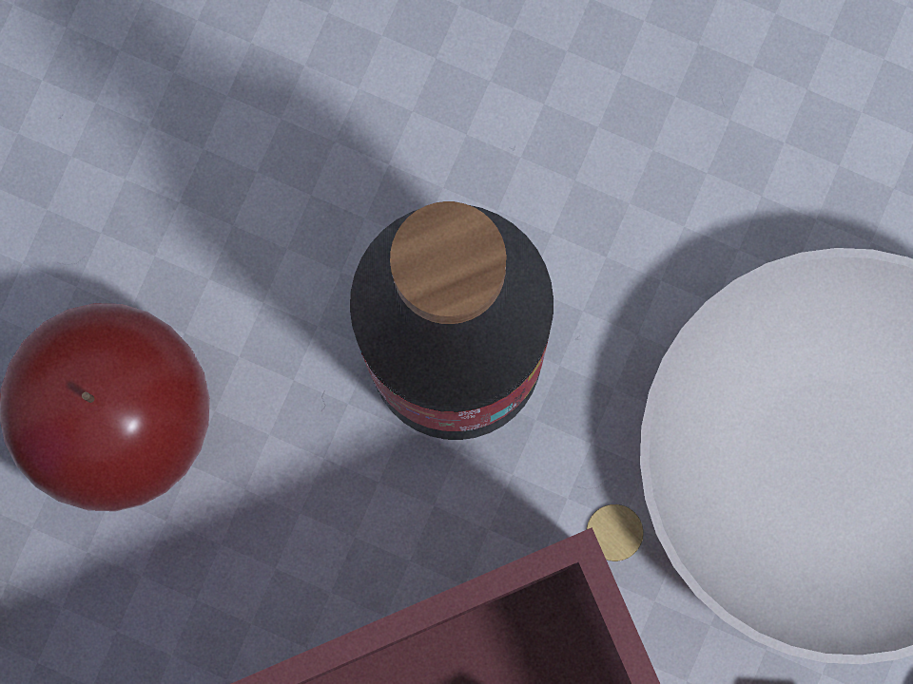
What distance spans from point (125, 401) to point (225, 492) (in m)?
0.07

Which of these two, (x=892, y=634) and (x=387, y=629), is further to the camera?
(x=892, y=634)

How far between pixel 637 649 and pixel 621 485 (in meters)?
0.13

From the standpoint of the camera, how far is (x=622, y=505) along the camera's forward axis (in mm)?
880

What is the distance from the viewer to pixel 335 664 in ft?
2.48

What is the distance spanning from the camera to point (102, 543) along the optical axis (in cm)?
88.2

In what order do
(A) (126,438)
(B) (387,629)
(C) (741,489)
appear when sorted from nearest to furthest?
(B) (387,629)
(A) (126,438)
(C) (741,489)

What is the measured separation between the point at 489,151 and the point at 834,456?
0.16m

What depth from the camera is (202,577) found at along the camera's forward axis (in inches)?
34.66

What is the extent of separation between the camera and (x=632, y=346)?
0.89m

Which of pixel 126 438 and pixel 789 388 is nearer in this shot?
pixel 126 438

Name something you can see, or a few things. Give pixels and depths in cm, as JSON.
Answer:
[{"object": "bottle", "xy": [453, 318], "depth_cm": 66.3}]

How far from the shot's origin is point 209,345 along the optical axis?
0.89 meters

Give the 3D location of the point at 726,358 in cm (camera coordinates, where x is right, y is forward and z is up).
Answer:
(9.2, 87.1, -0.6)

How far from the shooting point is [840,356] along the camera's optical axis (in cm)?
88.2

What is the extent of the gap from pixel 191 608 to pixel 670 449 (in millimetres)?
173

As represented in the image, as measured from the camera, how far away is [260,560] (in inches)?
34.68

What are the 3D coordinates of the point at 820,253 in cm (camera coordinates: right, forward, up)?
(12.1, 84.8, 2.9)
